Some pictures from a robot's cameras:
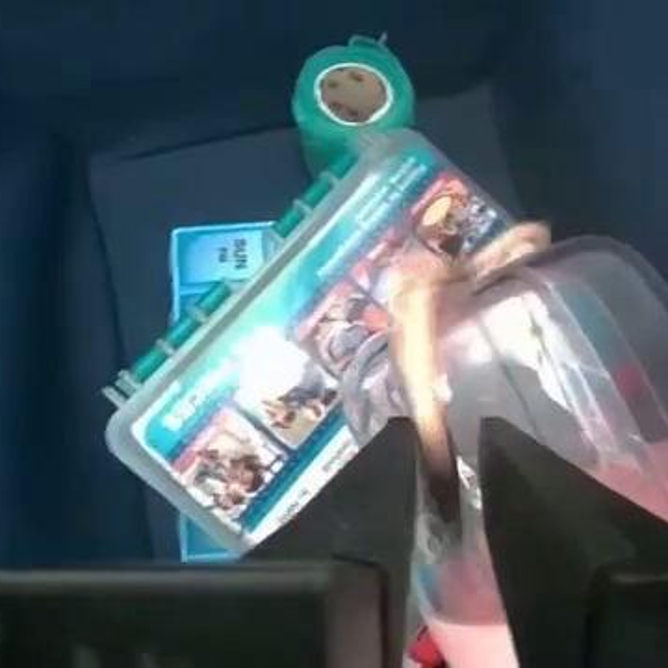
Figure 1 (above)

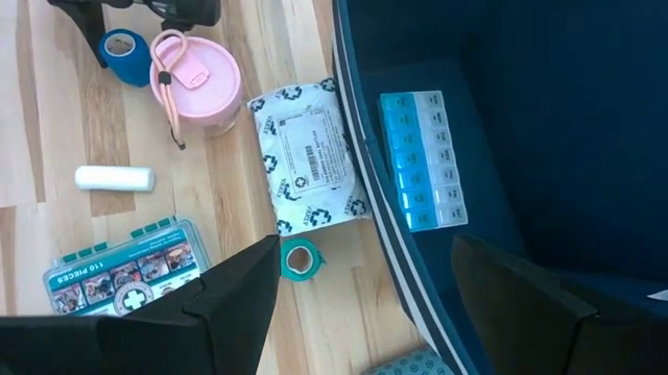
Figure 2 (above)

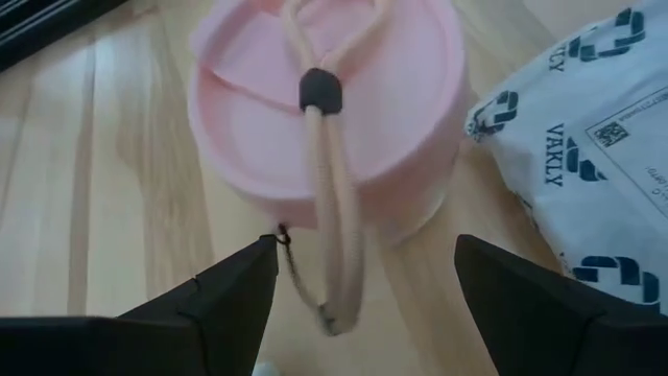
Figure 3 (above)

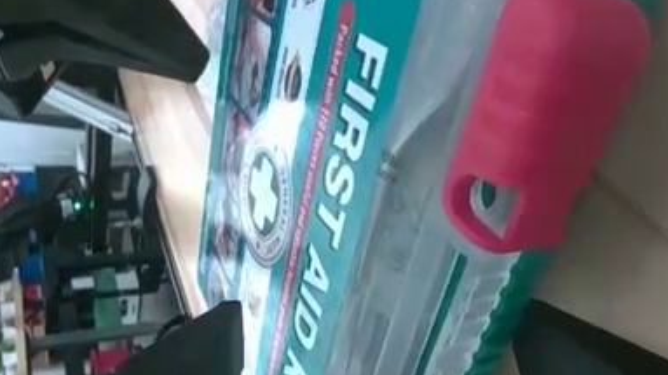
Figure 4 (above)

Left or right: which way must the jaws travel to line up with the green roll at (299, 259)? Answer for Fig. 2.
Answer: Left, no doubt.
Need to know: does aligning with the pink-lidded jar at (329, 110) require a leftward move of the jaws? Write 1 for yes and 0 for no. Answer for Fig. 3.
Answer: 1
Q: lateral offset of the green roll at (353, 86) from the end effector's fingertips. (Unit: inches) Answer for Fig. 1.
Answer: Roughly 1.0 inches to the left for the green roll at (353, 86).
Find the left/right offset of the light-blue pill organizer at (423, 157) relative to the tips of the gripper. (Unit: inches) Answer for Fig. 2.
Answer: About 4.1 inches to the right, I think.
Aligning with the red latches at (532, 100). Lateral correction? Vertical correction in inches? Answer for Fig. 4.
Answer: About 0.7 inches to the right and 1.7 inches up.
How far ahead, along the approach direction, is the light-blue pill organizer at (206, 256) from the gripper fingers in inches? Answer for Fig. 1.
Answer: 5.6 inches forward.
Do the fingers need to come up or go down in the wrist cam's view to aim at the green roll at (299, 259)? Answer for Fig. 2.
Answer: Down, in the image.
